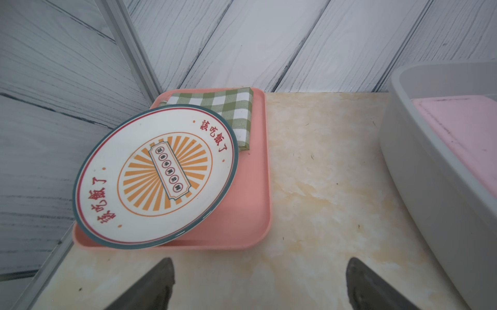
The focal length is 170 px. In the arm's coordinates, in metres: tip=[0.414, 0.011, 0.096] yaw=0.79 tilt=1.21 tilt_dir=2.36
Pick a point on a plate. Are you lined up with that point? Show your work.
Plate: at (156, 174)
Spot straight below the gripper: (255, 290)
Gap right in the picture ≈ -0.130 m
Gap up in the picture ≈ 0.118 m
Picture right, in the arm's axes = (cos(yaw), sin(yaw)) = (cos(0.79), sin(0.79)) = (0.704, 0.710)
Picture up, in the arm's axes = (-sin(yaw), cos(yaw)) = (-0.710, 0.704)
Move = gap right × picture right + gap up × picture up = -0.130 × (0.704, 0.710) + 0.118 × (-0.710, 0.704) = (-0.175, -0.009) m
New position = tip + move = (0.414, 0.011) + (-0.175, -0.009) = (0.239, 0.002) m
Length of the move = √((-0.175)² + (-0.009)²) = 0.175 m
Lined up (within 0.02 m)? 0.175 ≥ 0.02, so no
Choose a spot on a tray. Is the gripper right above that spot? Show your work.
Tray: at (242, 214)
Spot straight below the gripper: (255, 290)
Gap right in the picture ≈ -0.015 m
Gap up in the picture ≈ 0.069 m
Picture right, in the arm's axes = (cos(yaw), sin(yaw)) = (cos(0.79), sin(0.79)) = (0.704, 0.710)
Picture up, in the arm's axes = (-sin(yaw), cos(yaw)) = (-0.710, 0.704)
Move = gap right × picture right + gap up × picture up = -0.015 × (0.704, 0.710) + 0.069 × (-0.710, 0.704) = (-0.060, 0.038) m
New position = tip + move = (0.414, 0.011) + (-0.060, 0.038) = (0.354, 0.049) m
Length of the move = √((-0.060)² + 0.038²) = 0.071 m
Lined up (within 0.02 m)? 0.071 ≥ 0.02, so no
